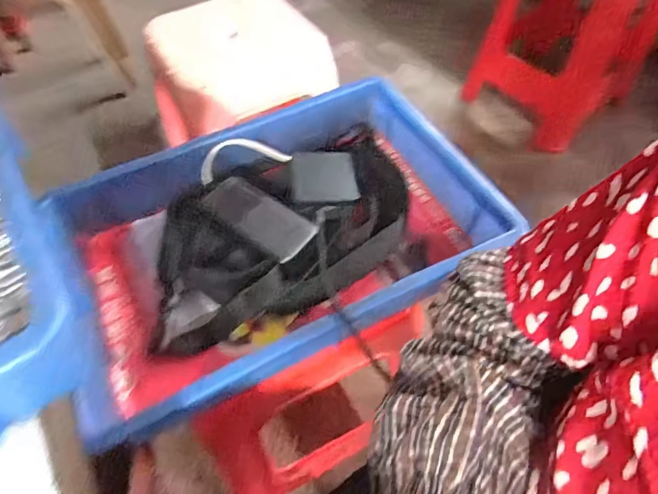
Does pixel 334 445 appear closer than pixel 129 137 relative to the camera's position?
Yes

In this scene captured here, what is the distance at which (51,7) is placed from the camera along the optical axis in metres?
1.253

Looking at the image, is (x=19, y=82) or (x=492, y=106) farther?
(x=19, y=82)

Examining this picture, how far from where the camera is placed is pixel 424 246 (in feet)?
1.657

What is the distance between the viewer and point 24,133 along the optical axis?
128.4 centimetres

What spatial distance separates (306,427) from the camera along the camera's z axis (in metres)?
0.825

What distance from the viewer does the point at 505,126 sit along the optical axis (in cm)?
134.0

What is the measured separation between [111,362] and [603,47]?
4.506ft

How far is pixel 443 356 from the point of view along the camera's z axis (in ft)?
0.902

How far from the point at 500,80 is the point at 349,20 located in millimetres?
699

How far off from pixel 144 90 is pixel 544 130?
1.270 m

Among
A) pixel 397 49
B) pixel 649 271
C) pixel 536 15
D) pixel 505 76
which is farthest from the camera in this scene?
pixel 397 49

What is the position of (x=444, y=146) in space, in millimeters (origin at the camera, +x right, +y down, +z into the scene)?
(130, -113, 495)

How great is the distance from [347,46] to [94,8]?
85.5 centimetres

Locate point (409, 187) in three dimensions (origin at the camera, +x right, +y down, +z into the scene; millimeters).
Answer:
(103, -76, 560)

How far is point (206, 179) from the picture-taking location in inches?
20.59

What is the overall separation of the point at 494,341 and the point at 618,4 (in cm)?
122.7

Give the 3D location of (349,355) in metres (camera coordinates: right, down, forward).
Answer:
(0.021, 0.112, 0.454)

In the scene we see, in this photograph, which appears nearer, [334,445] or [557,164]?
[334,445]

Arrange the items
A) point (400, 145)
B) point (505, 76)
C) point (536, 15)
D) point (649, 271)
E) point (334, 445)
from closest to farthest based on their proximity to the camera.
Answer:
1. point (649, 271)
2. point (400, 145)
3. point (334, 445)
4. point (536, 15)
5. point (505, 76)

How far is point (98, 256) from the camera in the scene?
50.2 centimetres

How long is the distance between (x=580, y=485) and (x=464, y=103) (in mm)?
1431

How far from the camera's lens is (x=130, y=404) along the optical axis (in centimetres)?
41.1
